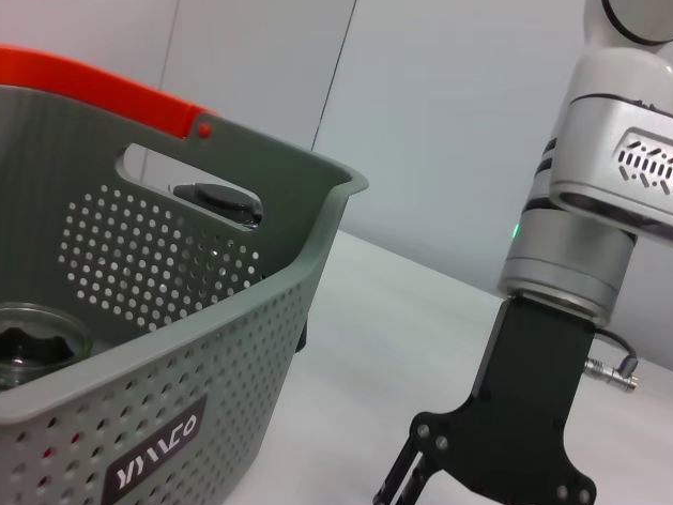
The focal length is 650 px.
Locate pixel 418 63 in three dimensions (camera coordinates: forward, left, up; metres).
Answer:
(0.912, -0.114, 0.262)

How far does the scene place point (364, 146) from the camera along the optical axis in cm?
96.2

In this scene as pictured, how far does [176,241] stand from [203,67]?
11.50 inches

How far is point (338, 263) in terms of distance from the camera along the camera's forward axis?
81.7 cm

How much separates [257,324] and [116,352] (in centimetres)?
9.9

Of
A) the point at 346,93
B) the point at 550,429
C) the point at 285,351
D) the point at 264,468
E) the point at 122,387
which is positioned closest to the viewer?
the point at 122,387

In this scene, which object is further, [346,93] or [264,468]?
[346,93]

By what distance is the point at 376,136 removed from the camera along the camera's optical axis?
953 mm

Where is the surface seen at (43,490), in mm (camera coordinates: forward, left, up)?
(186, 84, -68)

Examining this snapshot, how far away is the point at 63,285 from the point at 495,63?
0.641 m

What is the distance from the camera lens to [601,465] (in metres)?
0.543

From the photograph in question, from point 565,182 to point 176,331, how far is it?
7.37 inches

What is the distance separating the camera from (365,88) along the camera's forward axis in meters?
0.945

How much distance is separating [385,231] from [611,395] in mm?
400

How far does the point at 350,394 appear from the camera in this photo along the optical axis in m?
0.524

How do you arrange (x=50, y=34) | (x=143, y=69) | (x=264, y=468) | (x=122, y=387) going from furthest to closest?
(x=143, y=69) > (x=50, y=34) > (x=264, y=468) > (x=122, y=387)

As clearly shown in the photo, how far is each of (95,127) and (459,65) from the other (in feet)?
1.924

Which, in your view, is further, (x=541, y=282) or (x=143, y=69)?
(x=143, y=69)

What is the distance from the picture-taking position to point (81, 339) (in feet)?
1.311

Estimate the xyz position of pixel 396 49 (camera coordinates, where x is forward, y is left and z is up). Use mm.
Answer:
(919, -84, 284)

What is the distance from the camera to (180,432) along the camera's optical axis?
0.252 m

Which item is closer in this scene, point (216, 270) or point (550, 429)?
point (550, 429)

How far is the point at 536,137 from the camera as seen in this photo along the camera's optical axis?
2.881ft
